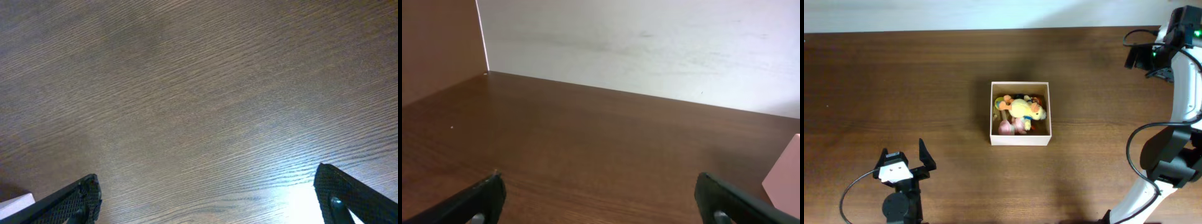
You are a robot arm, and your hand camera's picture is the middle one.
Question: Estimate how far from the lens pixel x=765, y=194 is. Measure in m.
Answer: Maybe 0.312 m.

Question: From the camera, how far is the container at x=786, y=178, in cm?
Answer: Close to 28.1 cm.

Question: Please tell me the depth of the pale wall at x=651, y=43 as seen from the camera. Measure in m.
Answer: Approximately 0.551 m.

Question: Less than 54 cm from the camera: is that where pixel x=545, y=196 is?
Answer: Yes

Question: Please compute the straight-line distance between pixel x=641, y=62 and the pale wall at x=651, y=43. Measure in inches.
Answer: Just about 2.3 in.

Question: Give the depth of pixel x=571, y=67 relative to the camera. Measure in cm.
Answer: About 63.5 cm from the camera.

